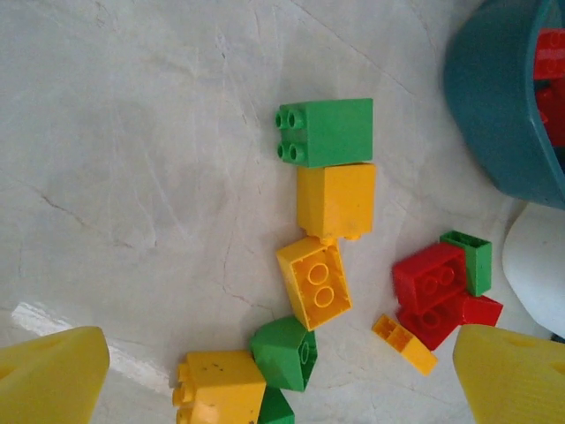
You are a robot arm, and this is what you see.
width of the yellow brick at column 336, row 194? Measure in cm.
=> About 4.3 cm.
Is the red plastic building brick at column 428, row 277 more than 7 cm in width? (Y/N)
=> N.
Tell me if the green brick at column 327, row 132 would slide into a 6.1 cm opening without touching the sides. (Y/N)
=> Y.
